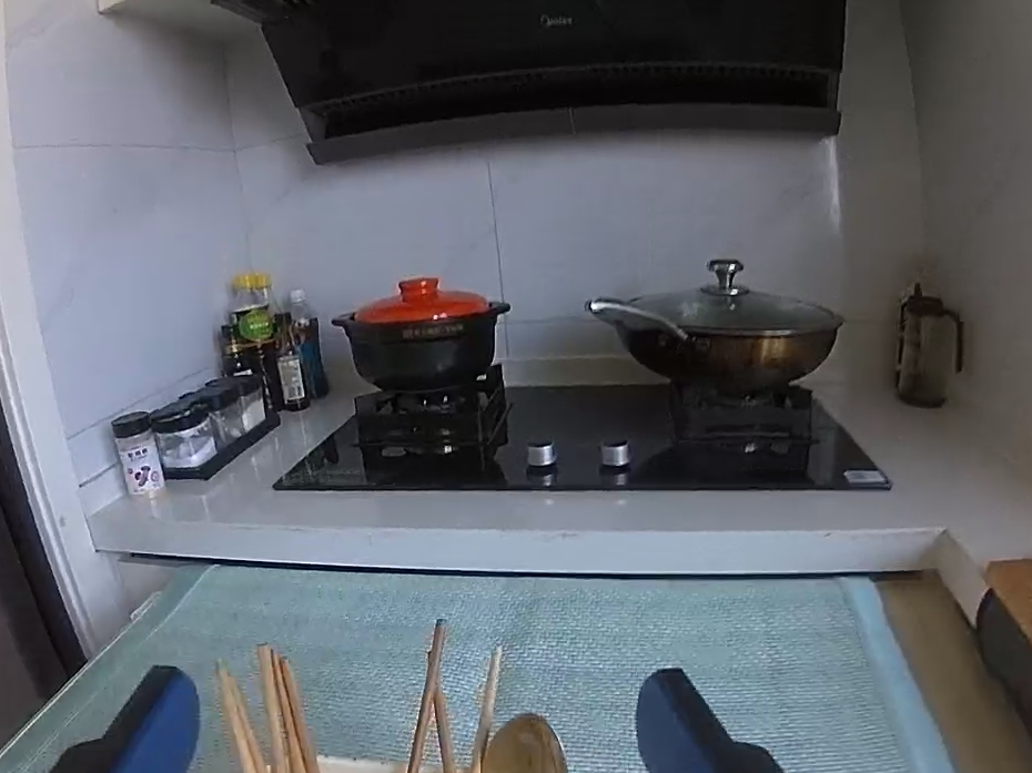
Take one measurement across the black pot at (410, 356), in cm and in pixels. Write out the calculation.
Real size: about 19.8 cm
Opposite edges: (352, 355), (494, 344)
Apparent size = sqrt((494 - 352)^2 + (355 - 344)^2) = 142 px
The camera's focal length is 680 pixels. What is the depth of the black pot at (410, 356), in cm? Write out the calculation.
Distance from the camera = focal length * real size / apparent size = 680 * 19.8 / 142 = 94.8 cm
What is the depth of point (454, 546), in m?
0.70
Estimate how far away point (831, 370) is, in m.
1.04
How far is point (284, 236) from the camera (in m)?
1.23
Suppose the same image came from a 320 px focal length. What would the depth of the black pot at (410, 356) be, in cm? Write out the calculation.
Distance from the camera = focal length * real size / apparent size = 320 * 19.8 / 142 = 44.6 cm
